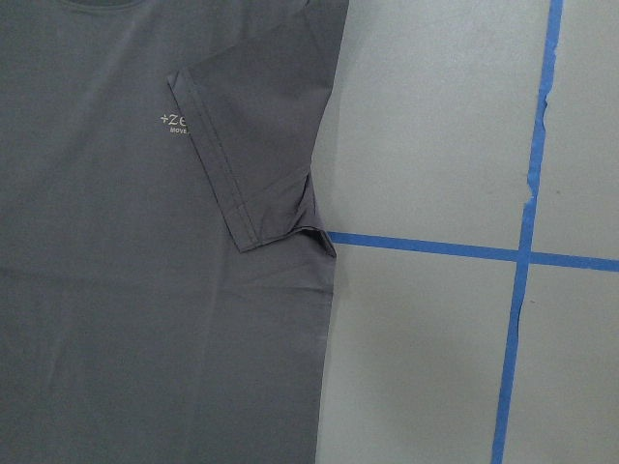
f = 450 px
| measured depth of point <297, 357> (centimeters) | 41 |
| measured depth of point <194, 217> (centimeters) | 41 |
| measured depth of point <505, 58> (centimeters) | 38 |
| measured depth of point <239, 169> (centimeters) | 40 |
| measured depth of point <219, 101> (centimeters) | 41 |
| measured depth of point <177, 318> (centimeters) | 42 |
